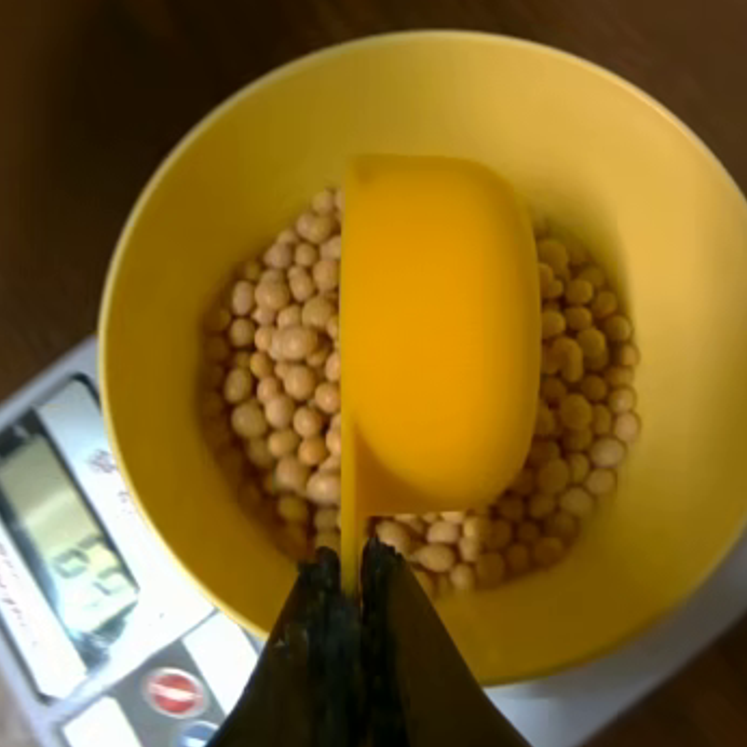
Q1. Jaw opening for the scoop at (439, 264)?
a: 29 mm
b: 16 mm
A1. a

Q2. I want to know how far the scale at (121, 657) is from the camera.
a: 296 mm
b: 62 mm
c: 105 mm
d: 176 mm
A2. d

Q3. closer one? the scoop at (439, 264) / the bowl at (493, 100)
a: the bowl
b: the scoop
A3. b

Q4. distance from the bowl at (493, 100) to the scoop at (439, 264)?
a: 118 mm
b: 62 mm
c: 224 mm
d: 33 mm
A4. b

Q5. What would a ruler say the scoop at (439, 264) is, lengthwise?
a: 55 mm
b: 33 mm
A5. a

